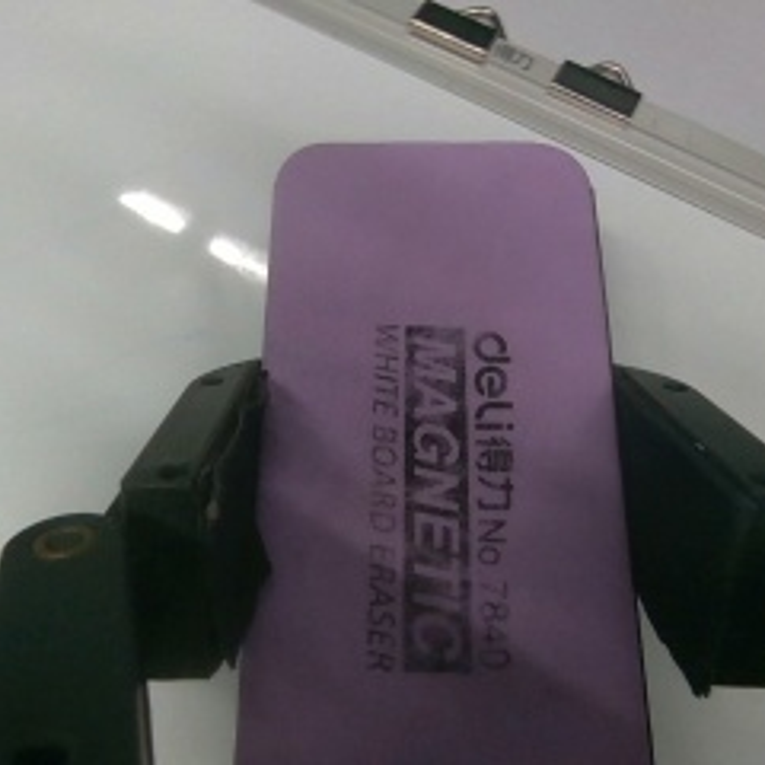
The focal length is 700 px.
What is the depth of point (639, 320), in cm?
13.3
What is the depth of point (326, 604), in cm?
7.8
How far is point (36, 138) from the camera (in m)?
0.144
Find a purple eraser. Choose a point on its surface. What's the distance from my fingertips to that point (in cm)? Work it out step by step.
Where the fingertips would meet: at (420, 422), depth: about 11.2 cm
Purple eraser: at (444, 642), depth: about 7.6 cm
Ahead = object depth - fingertip depth = 7.6 - 11.2 = -3.6 cm
Right of the fingertips: about 0.0 cm
Down from the fingertips: about 2.2 cm
Straight-line distance = sqrt(ahead^2 + right^2 + down^2) = sqrt((-3.6)^2 + 0.0^2 + 2.2^2) = 4.2 cm
